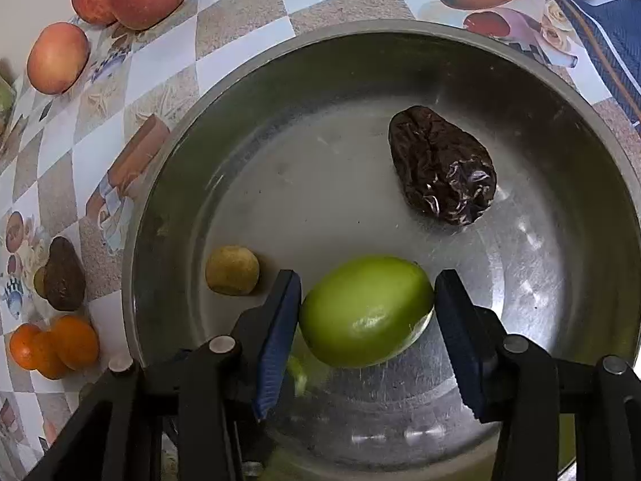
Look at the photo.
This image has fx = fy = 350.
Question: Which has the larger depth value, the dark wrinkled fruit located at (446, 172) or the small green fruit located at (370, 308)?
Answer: dark wrinkled fruit

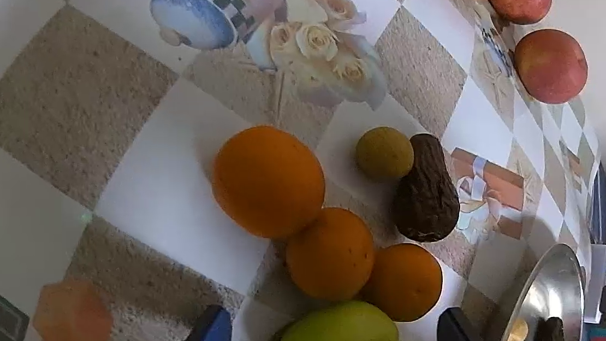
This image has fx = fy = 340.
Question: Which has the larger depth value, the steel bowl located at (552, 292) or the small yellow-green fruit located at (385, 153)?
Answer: steel bowl

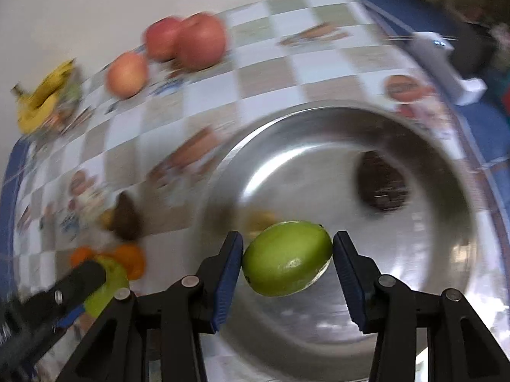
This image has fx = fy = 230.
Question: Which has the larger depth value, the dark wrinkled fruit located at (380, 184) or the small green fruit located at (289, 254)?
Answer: dark wrinkled fruit

